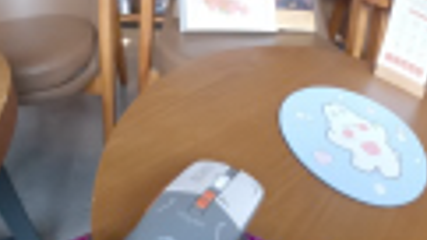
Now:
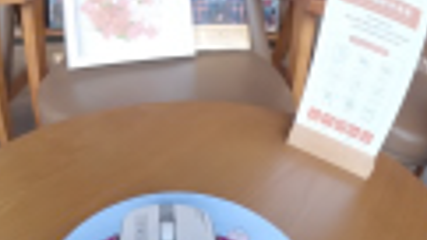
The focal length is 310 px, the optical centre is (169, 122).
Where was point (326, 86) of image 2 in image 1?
[396, 38]
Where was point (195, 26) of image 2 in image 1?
[276, 9]
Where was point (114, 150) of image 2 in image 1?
[278, 66]
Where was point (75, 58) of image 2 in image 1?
[188, 23]
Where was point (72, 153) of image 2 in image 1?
[251, 65]
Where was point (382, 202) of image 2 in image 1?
out of view
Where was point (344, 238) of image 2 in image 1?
[418, 121]
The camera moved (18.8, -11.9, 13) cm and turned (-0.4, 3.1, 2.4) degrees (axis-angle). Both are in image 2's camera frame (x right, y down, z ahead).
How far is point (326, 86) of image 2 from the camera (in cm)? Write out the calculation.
In image 1: (396, 38)
Lens distortion: too large to triangulate
Estimated depth ≈ 28.0 cm
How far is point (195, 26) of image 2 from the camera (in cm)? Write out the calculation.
In image 1: (276, 9)
Lens distortion: too large to triangulate
Estimated depth ≈ 71.1 cm
